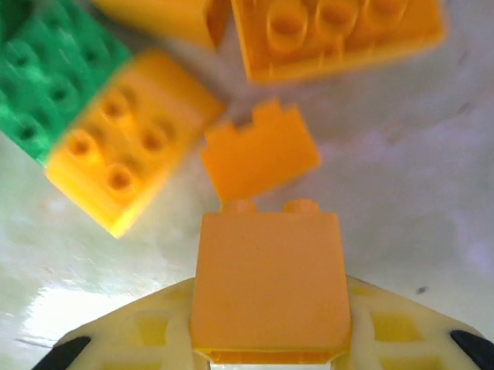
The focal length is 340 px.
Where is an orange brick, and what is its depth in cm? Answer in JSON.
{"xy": [271, 292], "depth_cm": 6.9}
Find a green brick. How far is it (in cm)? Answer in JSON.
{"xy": [59, 59], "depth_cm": 10.9}
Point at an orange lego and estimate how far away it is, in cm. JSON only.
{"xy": [322, 19], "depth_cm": 11.0}
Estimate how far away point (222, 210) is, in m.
0.08
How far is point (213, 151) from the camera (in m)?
0.10
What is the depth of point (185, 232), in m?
0.13
